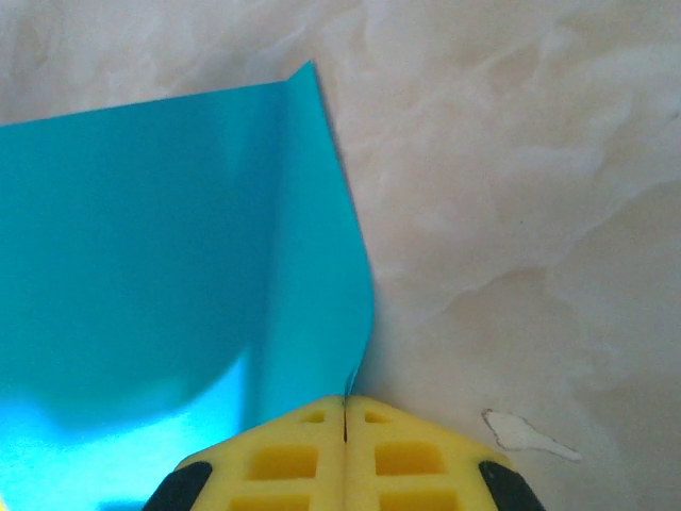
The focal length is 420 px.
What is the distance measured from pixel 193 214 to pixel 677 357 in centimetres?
9.8

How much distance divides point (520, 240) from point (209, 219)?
0.07 m

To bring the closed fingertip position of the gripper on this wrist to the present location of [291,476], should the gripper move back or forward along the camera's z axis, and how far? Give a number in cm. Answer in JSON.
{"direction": "back", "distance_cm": 2.0}

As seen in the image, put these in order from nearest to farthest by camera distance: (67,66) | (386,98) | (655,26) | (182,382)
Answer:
(655,26), (386,98), (182,382), (67,66)

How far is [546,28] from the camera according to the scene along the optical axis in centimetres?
7.4

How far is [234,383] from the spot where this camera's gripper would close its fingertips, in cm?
3.6

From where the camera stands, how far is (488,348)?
0.08 m

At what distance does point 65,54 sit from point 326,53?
0.13 metres

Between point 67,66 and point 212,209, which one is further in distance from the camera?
point 67,66

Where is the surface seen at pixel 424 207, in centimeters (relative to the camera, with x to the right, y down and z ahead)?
(1.7, -1.1, 8.7)

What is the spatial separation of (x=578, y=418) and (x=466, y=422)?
20 mm

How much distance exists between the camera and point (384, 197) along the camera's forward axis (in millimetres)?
92

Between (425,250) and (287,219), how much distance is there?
1.45 inches

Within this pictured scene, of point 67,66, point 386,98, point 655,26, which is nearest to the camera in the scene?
point 655,26

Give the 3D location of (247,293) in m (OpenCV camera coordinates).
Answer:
(-0.024, 0.009, 0.109)

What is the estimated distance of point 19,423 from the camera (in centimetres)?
11.0

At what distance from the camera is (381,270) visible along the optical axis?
0.09 meters

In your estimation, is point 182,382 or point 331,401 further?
point 182,382

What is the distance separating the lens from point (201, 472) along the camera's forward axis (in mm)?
62

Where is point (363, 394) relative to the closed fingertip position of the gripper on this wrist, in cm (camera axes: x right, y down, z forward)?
(0.5, -0.5, 0.1)

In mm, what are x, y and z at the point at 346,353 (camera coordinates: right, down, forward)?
(1, 22, 96)

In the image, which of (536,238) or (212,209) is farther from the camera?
(212,209)

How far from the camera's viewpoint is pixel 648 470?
0.219 ft

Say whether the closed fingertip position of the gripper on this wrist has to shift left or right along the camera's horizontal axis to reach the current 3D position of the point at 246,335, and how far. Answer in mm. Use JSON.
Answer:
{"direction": "left", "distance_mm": 26}

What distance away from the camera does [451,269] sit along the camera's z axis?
0.08 m

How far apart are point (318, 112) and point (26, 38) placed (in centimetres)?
17.4

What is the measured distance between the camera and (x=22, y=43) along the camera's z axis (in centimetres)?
18.8
